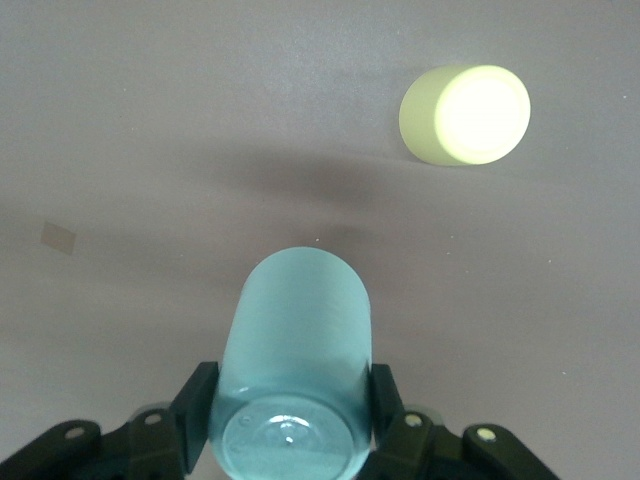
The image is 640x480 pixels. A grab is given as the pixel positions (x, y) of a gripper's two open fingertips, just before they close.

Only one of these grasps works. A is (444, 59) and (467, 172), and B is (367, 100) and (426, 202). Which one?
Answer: A

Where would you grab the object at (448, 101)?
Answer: [[458, 178], [462, 52]]

